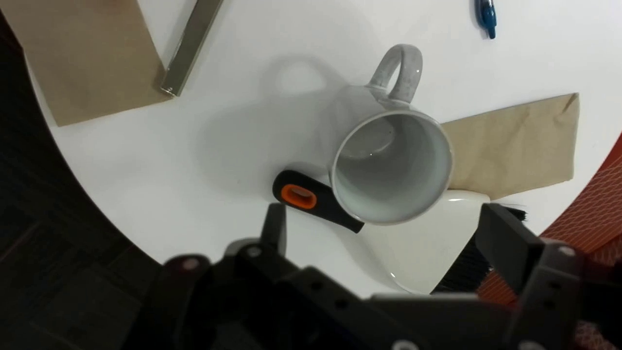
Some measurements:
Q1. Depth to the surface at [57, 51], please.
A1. That's 309 mm.

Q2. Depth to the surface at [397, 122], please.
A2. That's 356 mm.

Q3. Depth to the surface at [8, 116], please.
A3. That's 1010 mm.

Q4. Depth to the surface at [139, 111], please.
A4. That's 339 mm.

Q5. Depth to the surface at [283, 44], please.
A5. That's 327 mm.

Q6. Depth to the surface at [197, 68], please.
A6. That's 328 mm.

